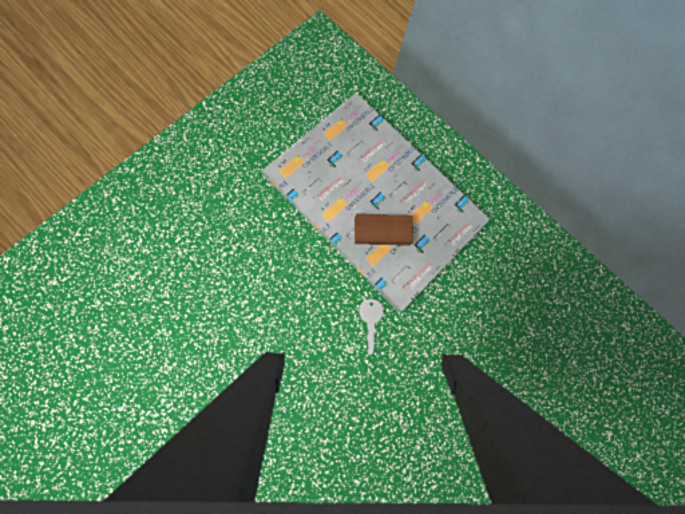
Query: In the gripper's frame of reference, is the book up or down from the jaws' axis, and how much?
Result: Offset is 0.5 inches up.
Query: what is distance of the book to the camera
Result: About 15.9 inches from the camera.
Query: Quick sanity check: is pixel (446, 201) closer than 7.2 inches to the end effector tips? Write 1 for yes and 0 for no.
Result: 0
Query: Quick one: fingertip distance to the key?
Result: About 10.1 inches from the key.
Query: Fingertips to the block, what's the distance?
Result: Estimated at 10.1 inches.
